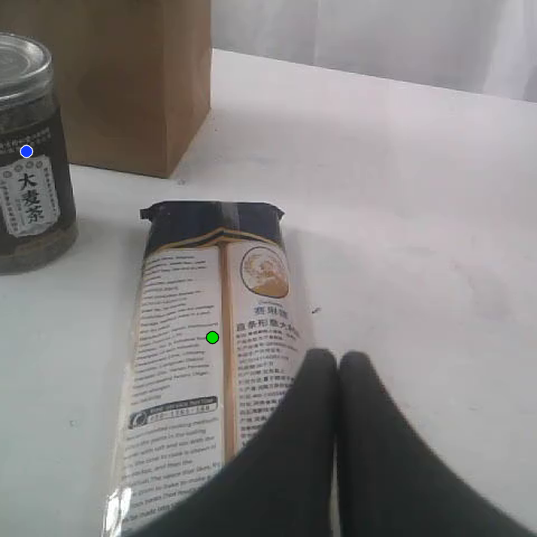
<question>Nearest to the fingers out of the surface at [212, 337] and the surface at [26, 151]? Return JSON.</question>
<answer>{"answer": "surface at [212, 337]"}</answer>
